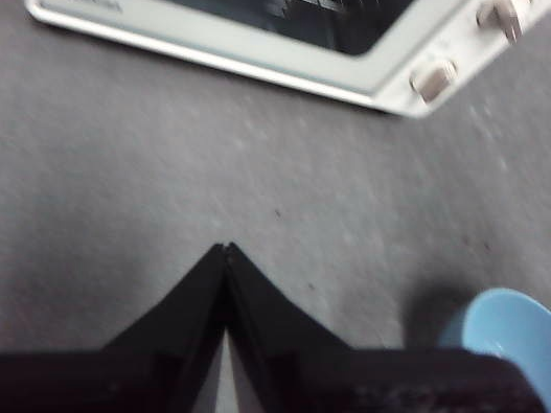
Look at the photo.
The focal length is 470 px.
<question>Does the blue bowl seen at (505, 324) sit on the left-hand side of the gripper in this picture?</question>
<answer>No.</answer>
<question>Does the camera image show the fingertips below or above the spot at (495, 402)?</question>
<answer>The fingertips appear above the spot at (495, 402) in the camera image.</answer>
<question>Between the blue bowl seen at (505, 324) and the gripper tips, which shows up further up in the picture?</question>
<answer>The gripper tips are further up in the picture.</answer>
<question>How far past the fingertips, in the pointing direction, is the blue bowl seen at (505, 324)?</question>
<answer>Projected onto the approach axis, the distance from the fingertips to the blue bowl seen at (505, 324) comes to 17.0 cm.</answer>
